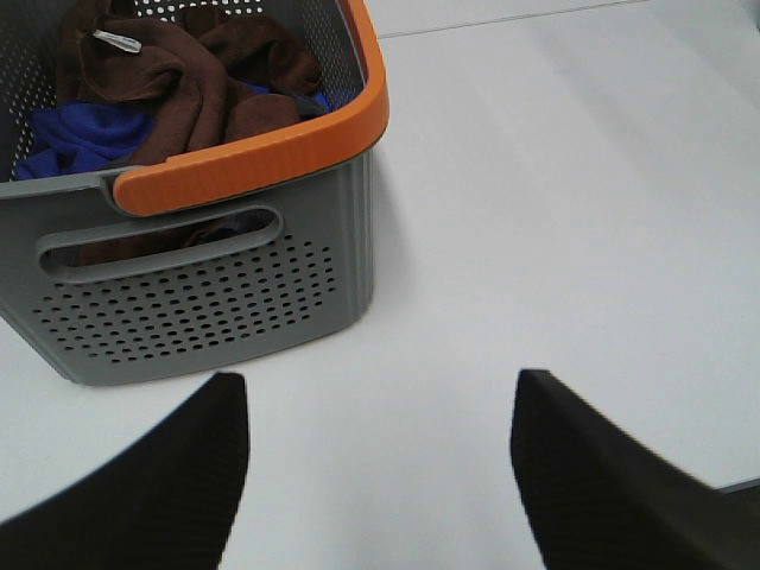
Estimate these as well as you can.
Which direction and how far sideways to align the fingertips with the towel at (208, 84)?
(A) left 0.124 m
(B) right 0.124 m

(A) left 0.124 m

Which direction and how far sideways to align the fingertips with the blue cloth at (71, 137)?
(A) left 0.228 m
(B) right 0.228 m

(A) left 0.228 m

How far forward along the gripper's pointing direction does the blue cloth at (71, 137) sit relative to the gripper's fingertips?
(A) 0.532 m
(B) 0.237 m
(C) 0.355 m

(C) 0.355 m

